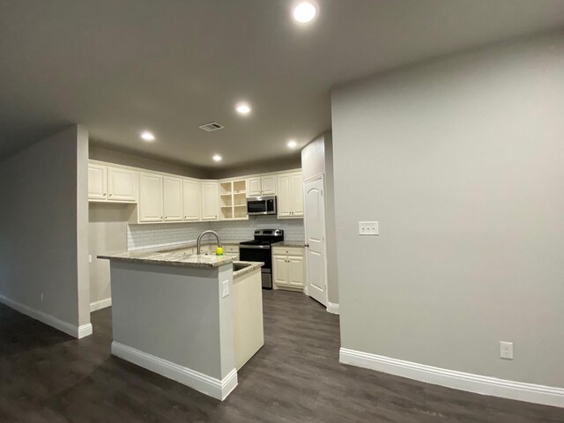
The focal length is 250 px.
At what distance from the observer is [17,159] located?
4.15 m

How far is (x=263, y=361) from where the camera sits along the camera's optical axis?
2428 millimetres

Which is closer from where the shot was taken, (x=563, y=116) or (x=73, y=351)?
(x=563, y=116)

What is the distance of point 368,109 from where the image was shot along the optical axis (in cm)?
227

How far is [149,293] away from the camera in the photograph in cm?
235

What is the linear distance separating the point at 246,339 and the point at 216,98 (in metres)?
2.48

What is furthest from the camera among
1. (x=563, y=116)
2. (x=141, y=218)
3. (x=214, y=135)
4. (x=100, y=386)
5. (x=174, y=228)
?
(x=174, y=228)

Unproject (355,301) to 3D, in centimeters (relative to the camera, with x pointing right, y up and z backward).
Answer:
(70, -86, -232)

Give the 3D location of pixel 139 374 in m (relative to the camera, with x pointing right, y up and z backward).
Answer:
(-1.32, -1.52, -2.28)

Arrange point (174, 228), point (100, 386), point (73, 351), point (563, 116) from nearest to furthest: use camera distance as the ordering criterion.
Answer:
point (563, 116), point (100, 386), point (73, 351), point (174, 228)

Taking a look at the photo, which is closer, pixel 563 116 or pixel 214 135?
pixel 563 116

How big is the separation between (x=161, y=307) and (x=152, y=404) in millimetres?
727

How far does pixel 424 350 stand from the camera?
2070 mm

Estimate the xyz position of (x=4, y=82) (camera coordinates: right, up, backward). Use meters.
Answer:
(-2.44, 1.13, -2.15)

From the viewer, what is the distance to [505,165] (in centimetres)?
186

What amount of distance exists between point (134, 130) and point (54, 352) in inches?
111

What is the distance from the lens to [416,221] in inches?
82.7

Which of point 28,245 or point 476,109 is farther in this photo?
point 28,245

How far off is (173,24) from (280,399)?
9.10 ft

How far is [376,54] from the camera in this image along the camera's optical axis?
195cm

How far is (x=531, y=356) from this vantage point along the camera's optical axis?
1.80m

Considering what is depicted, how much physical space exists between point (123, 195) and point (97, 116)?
1.56 m

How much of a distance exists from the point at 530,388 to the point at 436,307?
2.51 feet
